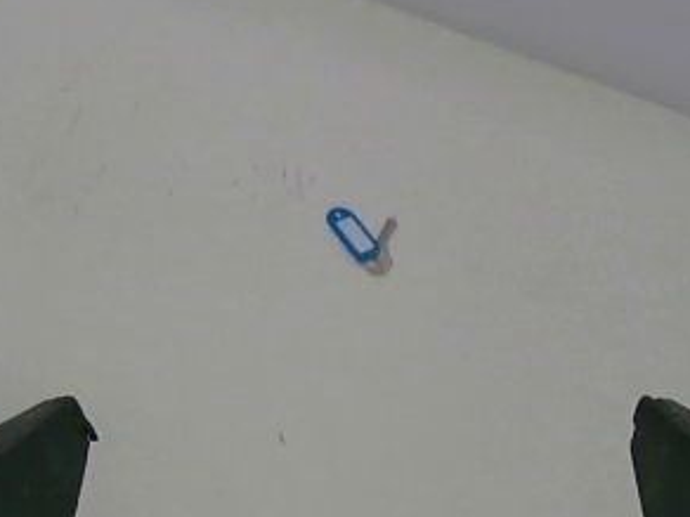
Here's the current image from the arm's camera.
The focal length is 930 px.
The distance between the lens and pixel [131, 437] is 51.4 centimetres.
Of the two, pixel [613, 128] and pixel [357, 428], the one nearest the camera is pixel [357, 428].
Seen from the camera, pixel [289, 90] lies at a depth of 71.0 centimetres.
